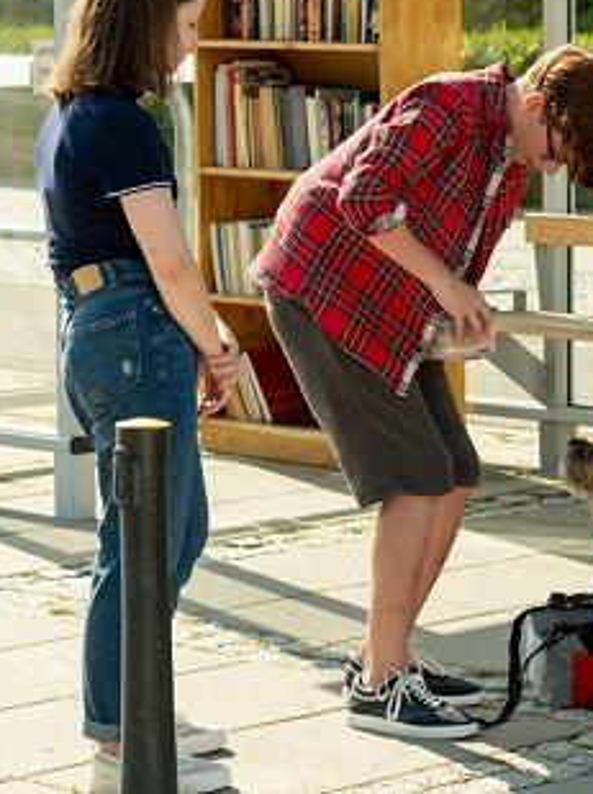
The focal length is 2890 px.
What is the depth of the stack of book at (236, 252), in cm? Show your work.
Endpoints: (240, 220), (240, 295)
Real size ≈ 30.5 cm
Apparent size = 295 - 220 = 75 px
Distance from the camera = focal length · real size / apparent size = 2890 · 30.5 / 75 = 1175.3 cm
